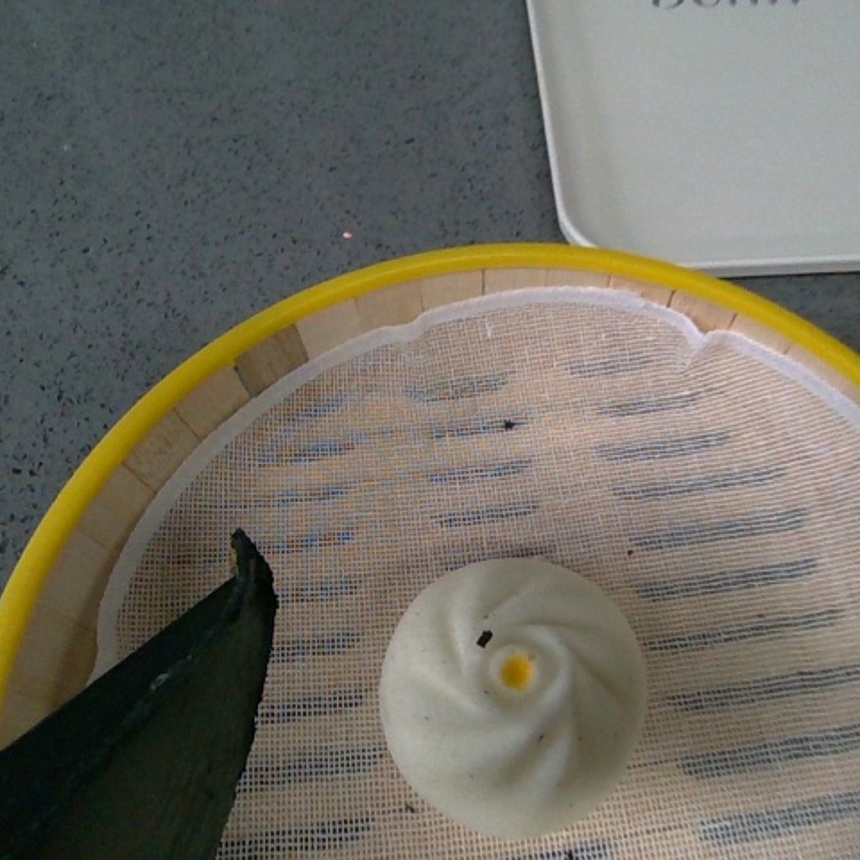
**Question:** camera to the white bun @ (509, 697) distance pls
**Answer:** The camera is 13.6 cm from the white bun @ (509, 697).

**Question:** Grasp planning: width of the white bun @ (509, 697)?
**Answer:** roughly 5.4 cm

